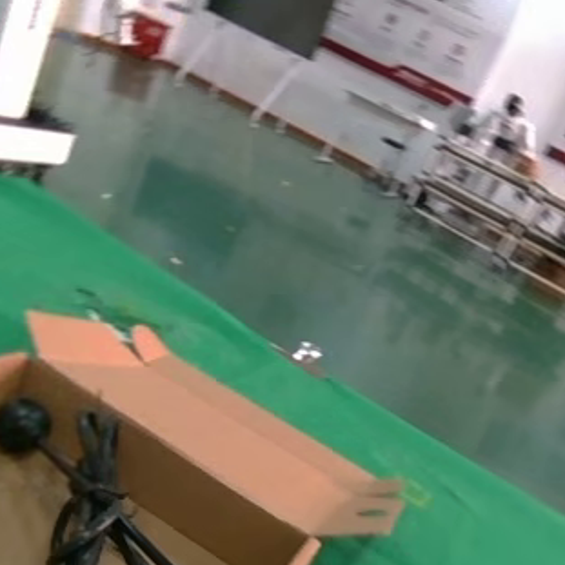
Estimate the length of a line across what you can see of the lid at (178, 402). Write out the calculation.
Real size ~ 31.3 cm
Endpoints: (31, 313), (390, 531)
Size in pixels = sqrt((390 - 31)**2 + (531 - 313)**2) = 420 px
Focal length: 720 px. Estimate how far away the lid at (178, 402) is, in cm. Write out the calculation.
Distance from the camera = focal length * real size / size in pixels = 720 * 31.3 / 420 = 53.7 cm
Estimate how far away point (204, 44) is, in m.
7.111
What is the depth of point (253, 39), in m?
6.915
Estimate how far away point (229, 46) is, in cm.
701.1
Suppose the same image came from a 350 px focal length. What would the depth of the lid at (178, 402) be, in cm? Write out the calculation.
Distance from the camera = focal length * real size / size in pixels = 350 * 31.3 / 420 = 26.1 cm
